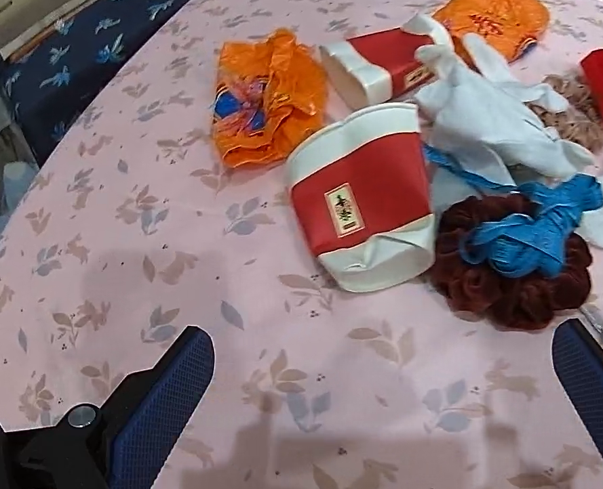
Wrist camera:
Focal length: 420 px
range to the red cup at pixel column 362, row 198 (mm): 218
sensor-to-point column 54, row 22 distance (mm): 531
point column 448, row 239 camera range (mm): 203
closest between point column 410, row 106 and point column 201, row 5: point column 410, row 106
distance point column 254, row 384 to the red cup at pixel column 362, row 198 (mm): 114
farther item, point column 281, row 183 vs point column 540, row 389: point column 281, row 183
